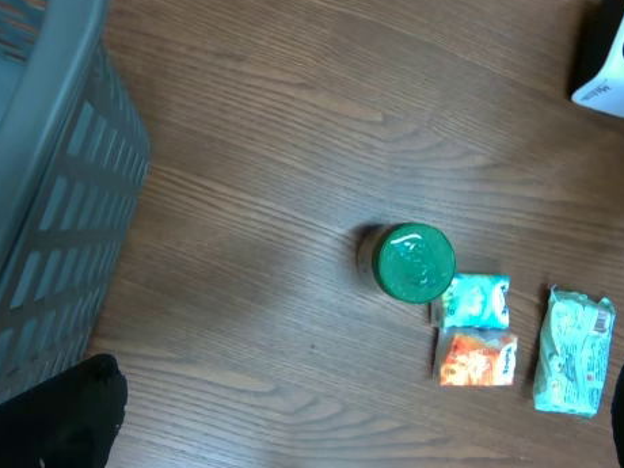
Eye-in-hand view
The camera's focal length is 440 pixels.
**Question:** Along its longest axis, how long is the packet located at x=579, y=318 in centimeters? Return JSON.
**Answer:** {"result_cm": 11.8}

**Question:** Planning a pinch grasp on the packet located at x=579, y=318: how wide is it in centimeters? Return JSON.
**Answer:** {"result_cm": 7.4}

**Question:** Which is nearer in depth, the packet located at x=579, y=318 or the grey plastic basket located at x=29, y=148? Return JSON.
**Answer:** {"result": "grey plastic basket"}

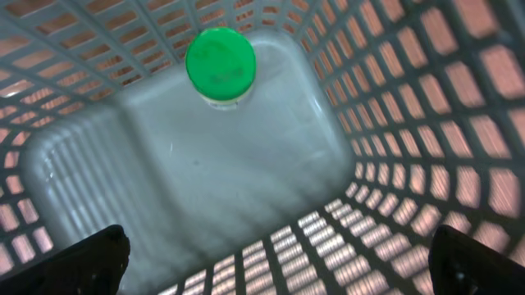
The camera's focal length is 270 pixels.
**Question:** Planning a pinch grasp on the green-lidded jar located at x=221, y=65: how wide is it in centimeters? Return JSON.
**Answer:** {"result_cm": 7.0}

**Question:** Which is nearer in depth, the green-lidded jar located at x=221, y=65 or the grey plastic basket located at x=414, y=61? Return JSON.
**Answer:** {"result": "grey plastic basket"}

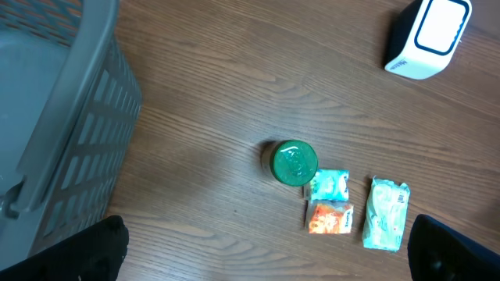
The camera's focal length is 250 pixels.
**Question:** Which is nearer in depth, the packet located at x=389, y=194 or the grey plastic basket located at x=72, y=100? Return JSON.
**Answer:** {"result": "grey plastic basket"}

